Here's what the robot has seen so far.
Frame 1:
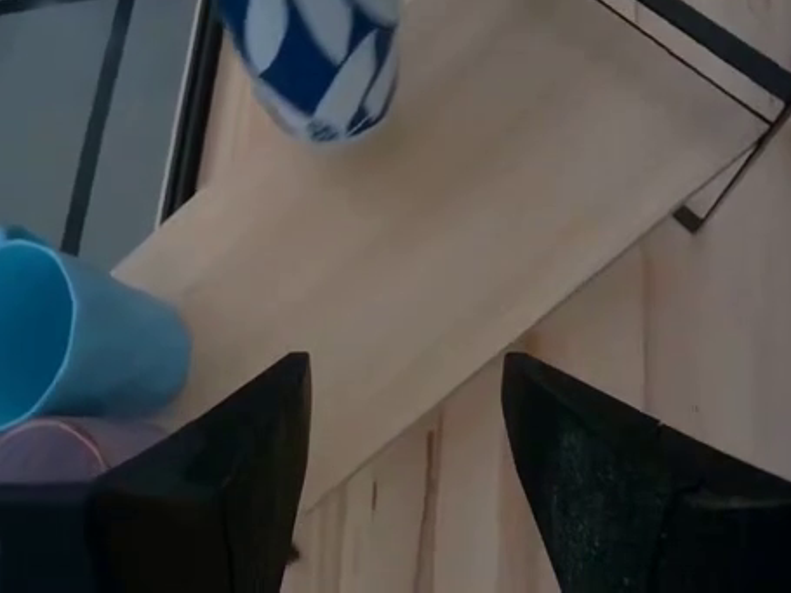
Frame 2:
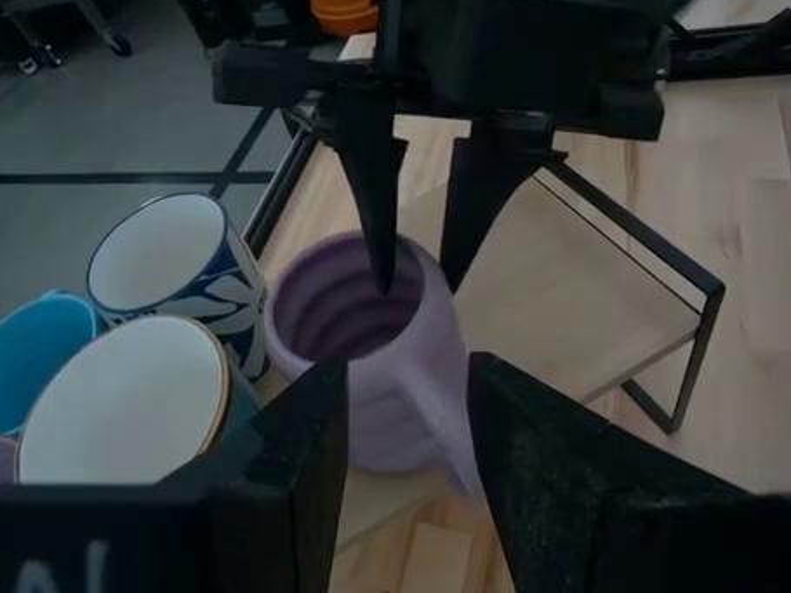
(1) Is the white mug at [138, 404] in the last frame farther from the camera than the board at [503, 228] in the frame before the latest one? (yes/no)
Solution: No
